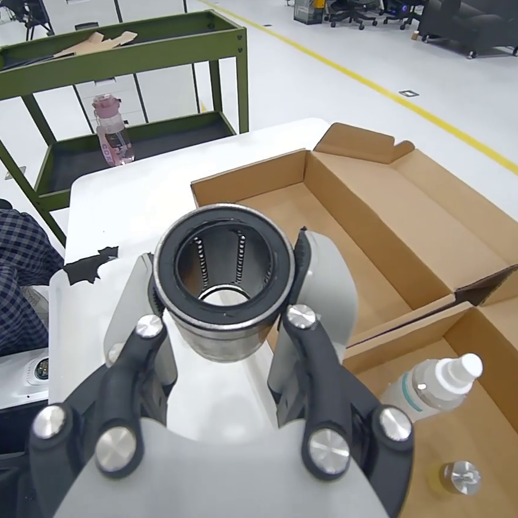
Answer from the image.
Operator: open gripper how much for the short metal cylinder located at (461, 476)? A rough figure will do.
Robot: I'd estimate 3 cm.
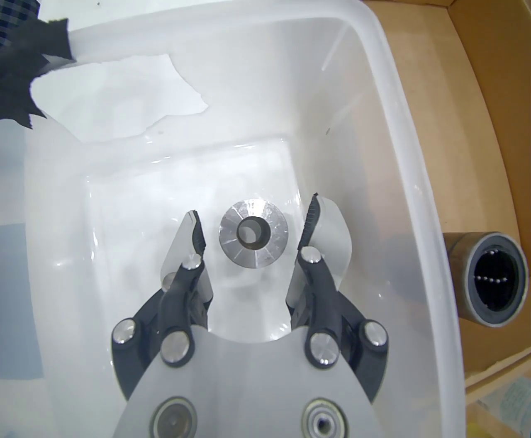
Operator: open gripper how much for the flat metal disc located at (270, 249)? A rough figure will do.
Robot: I'd estimate 4 cm.
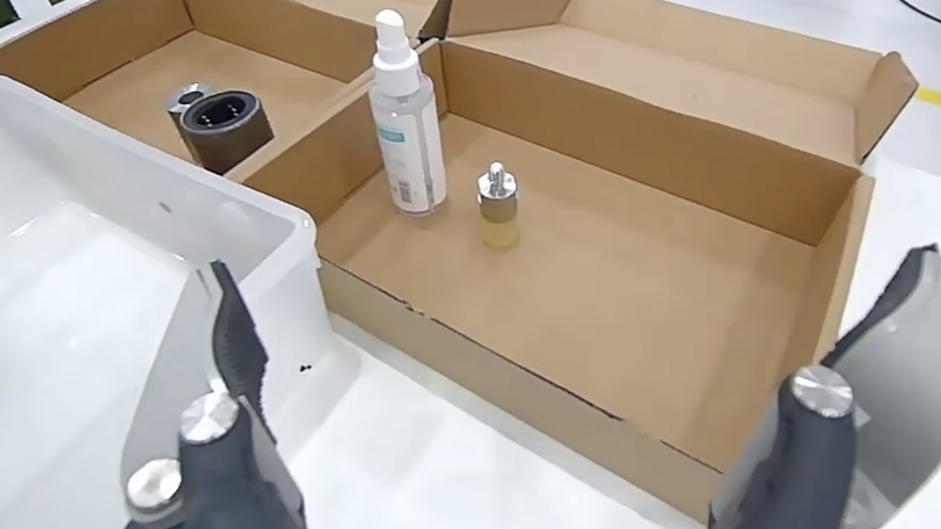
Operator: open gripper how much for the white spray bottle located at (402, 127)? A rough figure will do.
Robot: I'd estimate 4 cm.
